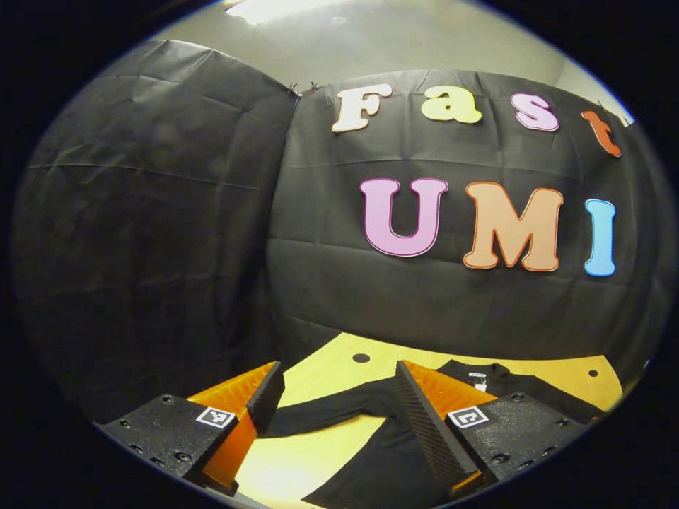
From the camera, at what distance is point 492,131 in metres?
0.562

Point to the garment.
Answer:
(385, 452)

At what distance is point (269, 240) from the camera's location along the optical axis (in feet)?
3.419

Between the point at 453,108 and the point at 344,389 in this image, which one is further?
the point at 453,108

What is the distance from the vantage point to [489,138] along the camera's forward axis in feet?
1.884

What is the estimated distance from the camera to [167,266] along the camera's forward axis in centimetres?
52.7

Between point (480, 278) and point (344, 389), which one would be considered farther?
point (480, 278)

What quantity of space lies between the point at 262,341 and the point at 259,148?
1012 millimetres

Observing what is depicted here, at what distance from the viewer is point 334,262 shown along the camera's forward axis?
89.0cm

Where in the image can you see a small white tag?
(481,387)

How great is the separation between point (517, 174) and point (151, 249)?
118.1 cm

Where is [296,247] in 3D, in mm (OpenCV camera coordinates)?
(-188, -34, 973)

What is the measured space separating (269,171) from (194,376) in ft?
3.382

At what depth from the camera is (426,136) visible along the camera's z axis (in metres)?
0.700

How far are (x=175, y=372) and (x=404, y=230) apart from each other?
3.180ft

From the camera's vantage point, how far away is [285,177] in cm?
104.1

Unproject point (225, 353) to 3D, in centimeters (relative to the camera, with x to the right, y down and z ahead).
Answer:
(-44.1, 42.9, 70.6)

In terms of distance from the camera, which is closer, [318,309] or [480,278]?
[480,278]

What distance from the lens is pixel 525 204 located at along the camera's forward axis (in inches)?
20.91
